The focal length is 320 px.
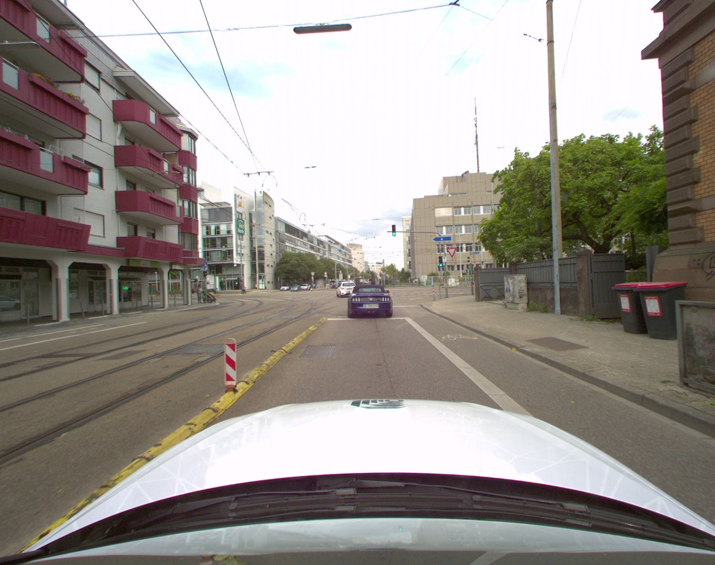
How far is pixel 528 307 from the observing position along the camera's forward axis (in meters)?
11.7

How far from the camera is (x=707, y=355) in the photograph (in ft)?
11.1

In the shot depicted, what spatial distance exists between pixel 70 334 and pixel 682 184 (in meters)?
18.4

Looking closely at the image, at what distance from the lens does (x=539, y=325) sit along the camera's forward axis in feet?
28.3

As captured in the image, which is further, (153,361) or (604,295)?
(604,295)

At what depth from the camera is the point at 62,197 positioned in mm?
16628

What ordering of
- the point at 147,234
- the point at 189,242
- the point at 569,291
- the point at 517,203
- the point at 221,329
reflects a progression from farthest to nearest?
1. the point at 189,242
2. the point at 147,234
3. the point at 517,203
4. the point at 221,329
5. the point at 569,291

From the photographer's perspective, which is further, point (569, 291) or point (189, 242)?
point (189, 242)

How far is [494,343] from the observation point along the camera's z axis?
7378mm

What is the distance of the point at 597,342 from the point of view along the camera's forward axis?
20.5 feet

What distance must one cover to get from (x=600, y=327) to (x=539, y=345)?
7.35 ft

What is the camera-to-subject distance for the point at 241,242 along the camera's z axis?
262ft

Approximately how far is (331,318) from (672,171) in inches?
438

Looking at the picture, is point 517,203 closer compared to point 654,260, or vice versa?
point 654,260

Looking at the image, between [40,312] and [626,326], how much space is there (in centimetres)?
2754

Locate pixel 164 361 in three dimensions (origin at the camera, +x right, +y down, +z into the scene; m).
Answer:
(-3.90, 1.58, 6.76)

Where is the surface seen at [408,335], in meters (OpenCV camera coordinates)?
(1.46, 1.47, 9.00)

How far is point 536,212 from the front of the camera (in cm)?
1948

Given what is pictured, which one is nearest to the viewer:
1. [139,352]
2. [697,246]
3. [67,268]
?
[697,246]

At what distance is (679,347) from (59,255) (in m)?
22.6

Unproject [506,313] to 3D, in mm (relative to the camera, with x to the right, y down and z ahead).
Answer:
(5552, 1127, 11660)

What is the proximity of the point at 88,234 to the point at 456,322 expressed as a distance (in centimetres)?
1795

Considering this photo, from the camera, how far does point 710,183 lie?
5.64 meters
